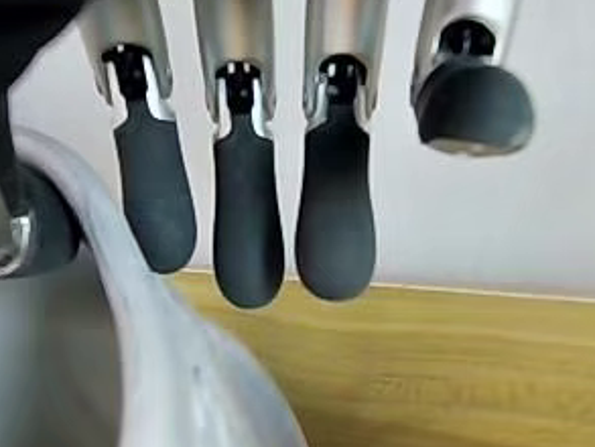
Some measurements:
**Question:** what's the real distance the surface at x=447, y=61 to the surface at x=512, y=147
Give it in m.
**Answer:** 0.017 metres

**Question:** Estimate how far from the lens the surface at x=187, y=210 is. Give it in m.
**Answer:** 0.136 metres

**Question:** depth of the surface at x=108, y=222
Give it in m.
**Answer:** 0.110 metres

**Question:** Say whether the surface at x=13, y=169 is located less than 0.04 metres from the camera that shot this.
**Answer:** no

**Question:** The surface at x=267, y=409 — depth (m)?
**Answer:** 0.165 metres

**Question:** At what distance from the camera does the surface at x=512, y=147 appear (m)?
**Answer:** 0.100 metres

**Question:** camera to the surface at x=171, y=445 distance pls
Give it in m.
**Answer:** 0.090 metres

